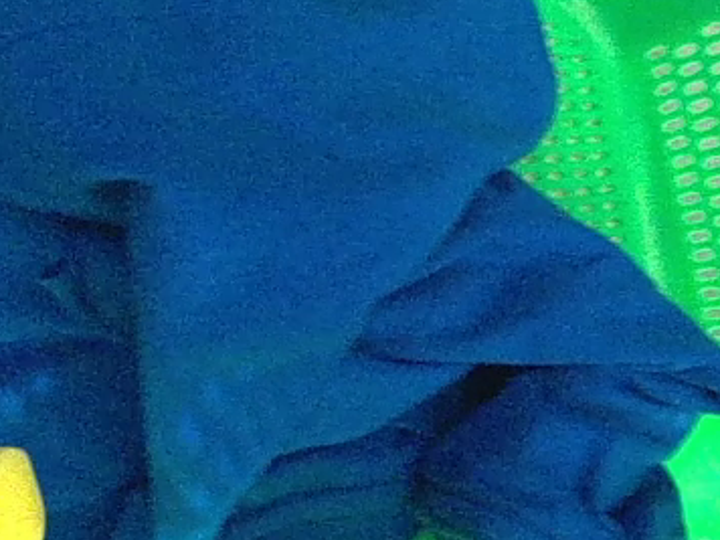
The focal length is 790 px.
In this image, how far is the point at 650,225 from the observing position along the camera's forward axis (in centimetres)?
30.1

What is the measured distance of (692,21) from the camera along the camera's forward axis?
0.922ft

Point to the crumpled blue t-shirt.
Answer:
[227, 245]

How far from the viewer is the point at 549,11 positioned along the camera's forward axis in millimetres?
298

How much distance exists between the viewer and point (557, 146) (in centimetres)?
29.0

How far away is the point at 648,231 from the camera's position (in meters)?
0.301

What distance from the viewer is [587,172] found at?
294 millimetres

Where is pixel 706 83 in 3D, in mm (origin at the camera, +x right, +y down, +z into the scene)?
(129, -69, 280)

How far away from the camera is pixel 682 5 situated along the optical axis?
28.1 centimetres

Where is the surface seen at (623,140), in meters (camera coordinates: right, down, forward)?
(0.105, -0.051, 0.304)

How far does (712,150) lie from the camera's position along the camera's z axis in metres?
0.281
